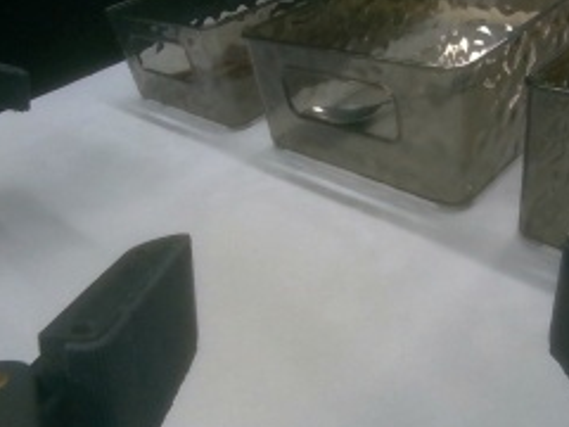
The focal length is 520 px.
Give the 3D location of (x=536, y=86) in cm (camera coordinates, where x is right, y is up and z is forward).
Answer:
(9.5, 4.8, 18.9)

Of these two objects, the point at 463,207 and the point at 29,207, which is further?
the point at 29,207

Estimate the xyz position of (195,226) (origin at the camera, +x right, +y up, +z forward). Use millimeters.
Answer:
(-50, -8, 298)

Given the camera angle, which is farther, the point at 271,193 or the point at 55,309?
the point at 271,193

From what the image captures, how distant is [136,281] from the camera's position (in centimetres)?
7.9

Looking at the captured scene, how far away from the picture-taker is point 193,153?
37.1cm

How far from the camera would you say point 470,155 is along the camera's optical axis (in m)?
0.244

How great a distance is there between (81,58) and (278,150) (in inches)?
15.13

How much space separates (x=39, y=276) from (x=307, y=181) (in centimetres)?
15.7

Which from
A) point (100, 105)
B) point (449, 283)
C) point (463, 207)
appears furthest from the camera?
point (100, 105)

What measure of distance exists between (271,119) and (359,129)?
0.252ft

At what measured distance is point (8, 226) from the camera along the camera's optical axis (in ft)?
1.113

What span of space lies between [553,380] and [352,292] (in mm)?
89

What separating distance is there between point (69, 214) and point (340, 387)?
0.727 feet

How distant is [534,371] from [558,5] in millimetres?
188

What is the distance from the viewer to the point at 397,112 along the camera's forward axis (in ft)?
0.820

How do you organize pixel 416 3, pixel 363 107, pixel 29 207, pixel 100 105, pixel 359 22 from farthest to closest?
pixel 100 105, pixel 416 3, pixel 359 22, pixel 29 207, pixel 363 107

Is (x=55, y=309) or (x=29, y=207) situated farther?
(x=29, y=207)

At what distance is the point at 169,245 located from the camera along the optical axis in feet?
0.295

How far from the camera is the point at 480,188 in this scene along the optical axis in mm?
262

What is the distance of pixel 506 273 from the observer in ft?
0.716

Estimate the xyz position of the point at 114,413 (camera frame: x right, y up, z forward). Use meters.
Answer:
(-0.022, -0.026, 0.067)

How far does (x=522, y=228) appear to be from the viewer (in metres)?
0.230
